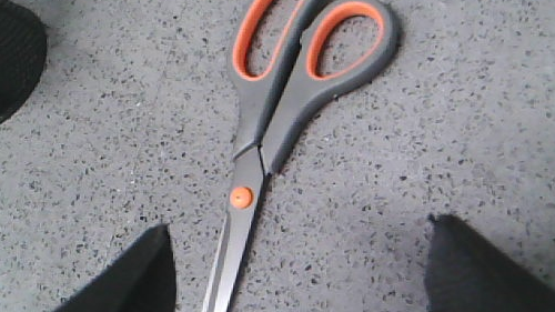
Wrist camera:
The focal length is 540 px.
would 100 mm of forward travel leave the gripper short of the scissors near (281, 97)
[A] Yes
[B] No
A
